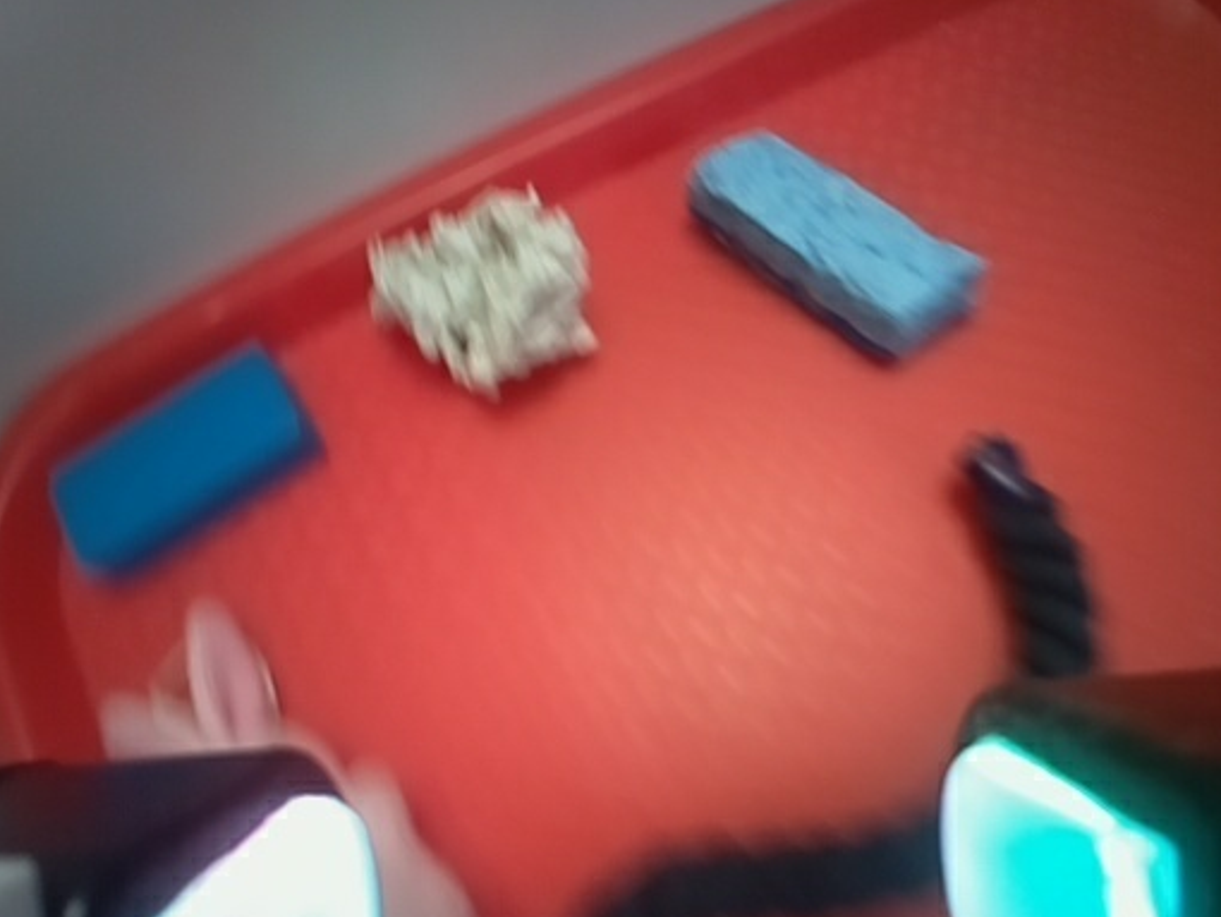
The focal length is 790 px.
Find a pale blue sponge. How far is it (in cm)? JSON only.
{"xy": [843, 250], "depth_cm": 17.9}
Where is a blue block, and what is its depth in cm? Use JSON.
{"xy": [233, 429], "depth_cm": 18.3}
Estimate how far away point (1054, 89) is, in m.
0.217
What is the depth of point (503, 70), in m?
0.192
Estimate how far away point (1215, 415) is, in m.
0.184
